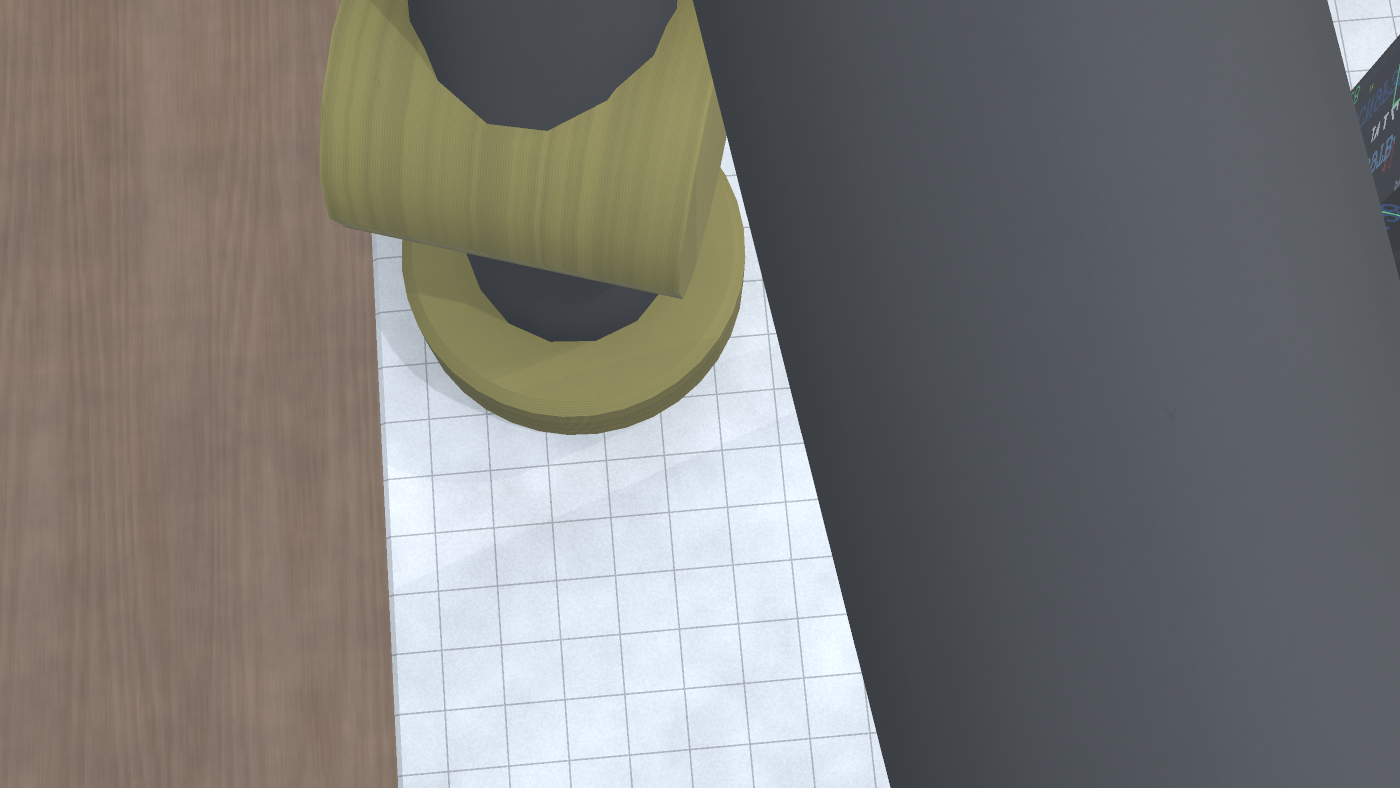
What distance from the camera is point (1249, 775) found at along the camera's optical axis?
0.17 metres

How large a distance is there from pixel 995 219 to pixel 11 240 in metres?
1.54

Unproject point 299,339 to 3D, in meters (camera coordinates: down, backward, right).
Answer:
(-0.047, -1.557, -0.344)

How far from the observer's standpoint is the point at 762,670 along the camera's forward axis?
23.81 inches

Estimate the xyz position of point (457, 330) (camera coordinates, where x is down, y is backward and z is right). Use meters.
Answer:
(-0.021, -0.597, -0.080)

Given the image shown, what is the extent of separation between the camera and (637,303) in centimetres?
58.2

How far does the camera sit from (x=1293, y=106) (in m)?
0.18

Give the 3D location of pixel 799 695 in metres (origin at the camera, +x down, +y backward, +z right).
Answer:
(0.100, -0.603, 0.033)

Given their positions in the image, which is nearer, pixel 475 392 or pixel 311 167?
pixel 475 392

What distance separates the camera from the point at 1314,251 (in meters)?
0.18

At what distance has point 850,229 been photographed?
0.18 m

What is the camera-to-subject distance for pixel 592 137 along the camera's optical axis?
17.59 inches

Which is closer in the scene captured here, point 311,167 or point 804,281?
point 804,281

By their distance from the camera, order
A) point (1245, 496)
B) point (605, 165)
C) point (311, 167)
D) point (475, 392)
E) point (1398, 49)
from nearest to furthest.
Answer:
point (1245, 496) → point (605, 165) → point (1398, 49) → point (475, 392) → point (311, 167)

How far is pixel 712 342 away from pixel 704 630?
9.7 centimetres

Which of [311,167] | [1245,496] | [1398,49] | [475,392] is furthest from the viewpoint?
[311,167]

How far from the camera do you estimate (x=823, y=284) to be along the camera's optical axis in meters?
0.19

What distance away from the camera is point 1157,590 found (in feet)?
0.56

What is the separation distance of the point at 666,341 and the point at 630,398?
2.2 centimetres

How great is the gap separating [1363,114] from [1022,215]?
386 millimetres

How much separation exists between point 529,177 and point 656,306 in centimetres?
15.1

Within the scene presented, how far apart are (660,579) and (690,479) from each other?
0.04m

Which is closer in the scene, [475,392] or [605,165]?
[605,165]
